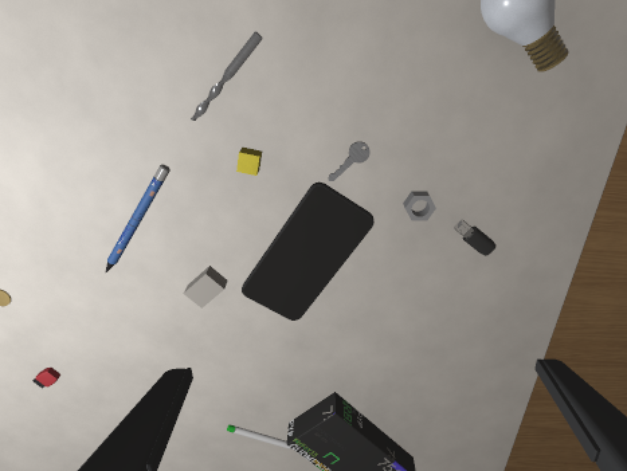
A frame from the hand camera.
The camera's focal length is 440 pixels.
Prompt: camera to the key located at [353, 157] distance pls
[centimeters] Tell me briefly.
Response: Depth: 40.1 cm.

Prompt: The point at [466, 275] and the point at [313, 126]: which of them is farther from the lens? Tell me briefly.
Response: I'd go with the point at [466, 275].

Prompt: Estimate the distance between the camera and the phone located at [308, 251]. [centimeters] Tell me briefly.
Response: Its depth is about 44.0 cm.

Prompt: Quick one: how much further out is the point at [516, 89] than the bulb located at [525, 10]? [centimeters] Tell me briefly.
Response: 7.1 cm, approximately.

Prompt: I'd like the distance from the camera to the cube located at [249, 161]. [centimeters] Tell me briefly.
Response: 39.2 cm from the camera.

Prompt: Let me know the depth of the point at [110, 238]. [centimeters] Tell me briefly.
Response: It's about 44.9 cm away.

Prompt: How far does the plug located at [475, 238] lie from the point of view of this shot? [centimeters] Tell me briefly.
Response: It's roughly 42.3 cm from the lens.

